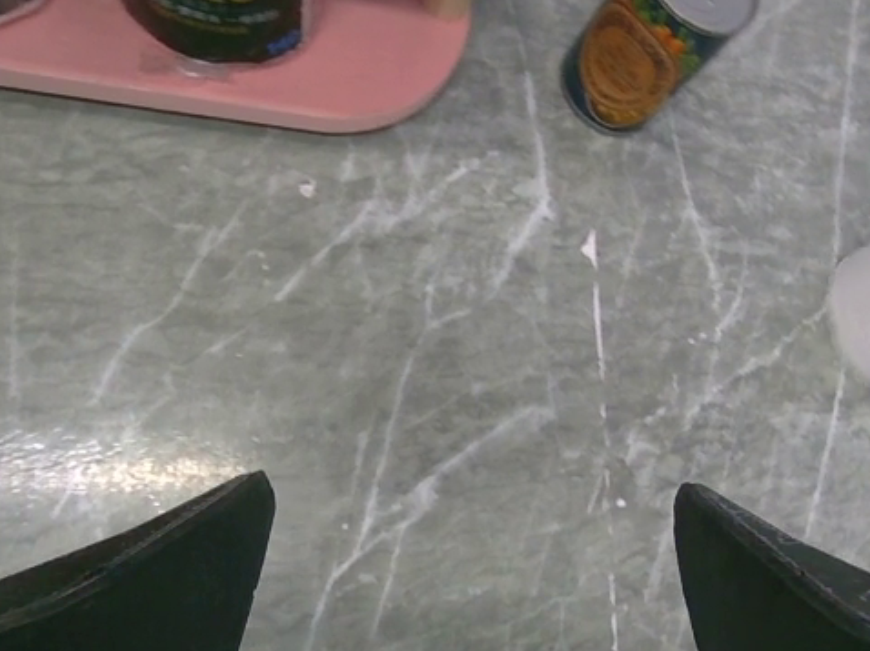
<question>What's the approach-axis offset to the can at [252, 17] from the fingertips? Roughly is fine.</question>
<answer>Depth-wise, along the approach, the can at [252, 17] lies in front of the fingers by 271 mm.</answer>
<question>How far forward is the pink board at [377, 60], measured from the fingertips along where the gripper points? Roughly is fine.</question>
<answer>In the gripper's forward direction, the gap from the tips to the pink board at [377, 60] measures 323 mm.</answer>
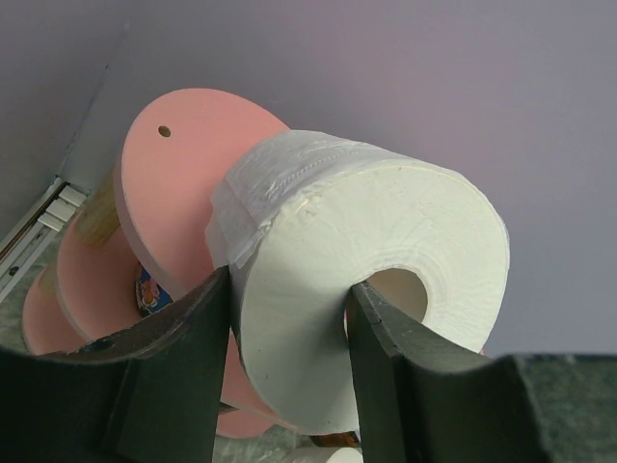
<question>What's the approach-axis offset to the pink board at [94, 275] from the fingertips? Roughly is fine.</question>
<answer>Depth-wise, along the approach, the pink board at [94, 275] lies in front of the fingers by 98 mm.</answer>
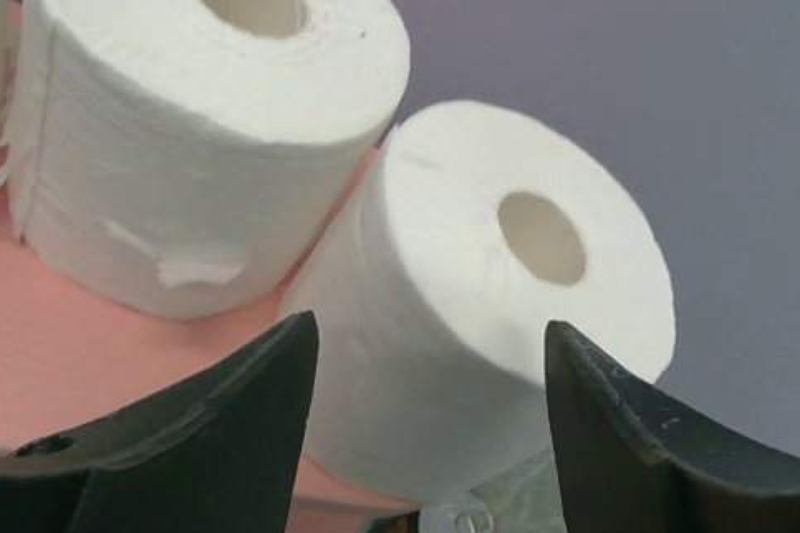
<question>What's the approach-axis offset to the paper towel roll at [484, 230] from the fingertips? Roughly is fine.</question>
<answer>Depth-wise, along the approach, the paper towel roll at [484, 230] lies in front of the fingers by 42 mm.</answer>
